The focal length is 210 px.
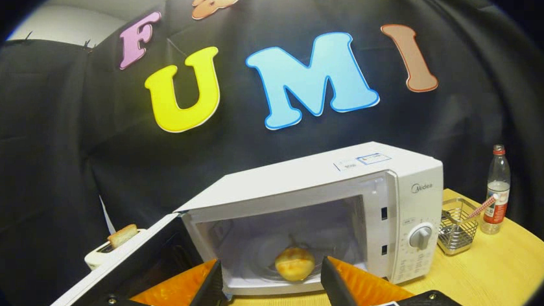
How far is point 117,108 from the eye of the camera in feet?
2.263

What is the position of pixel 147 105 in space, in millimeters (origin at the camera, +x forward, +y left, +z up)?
(677, 456, 215)

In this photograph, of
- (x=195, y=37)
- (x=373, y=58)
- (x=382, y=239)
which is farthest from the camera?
(x=195, y=37)

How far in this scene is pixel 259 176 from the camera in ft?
1.300

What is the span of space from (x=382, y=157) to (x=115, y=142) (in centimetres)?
88.6

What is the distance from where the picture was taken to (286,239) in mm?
443

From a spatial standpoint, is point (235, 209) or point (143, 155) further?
point (143, 155)

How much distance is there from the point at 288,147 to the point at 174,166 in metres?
0.392

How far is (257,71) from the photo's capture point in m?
0.621

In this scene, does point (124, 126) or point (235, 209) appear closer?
point (235, 209)

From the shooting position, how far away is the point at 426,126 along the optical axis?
54.0 cm

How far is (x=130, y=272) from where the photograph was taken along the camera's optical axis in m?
0.147

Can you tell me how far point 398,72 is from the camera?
540 mm

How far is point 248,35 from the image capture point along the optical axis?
2.012 ft

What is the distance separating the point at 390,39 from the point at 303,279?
2.626 ft

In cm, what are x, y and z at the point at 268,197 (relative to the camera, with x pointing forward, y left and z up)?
(24.4, 0.4, -5.9)

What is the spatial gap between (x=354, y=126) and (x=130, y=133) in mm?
784
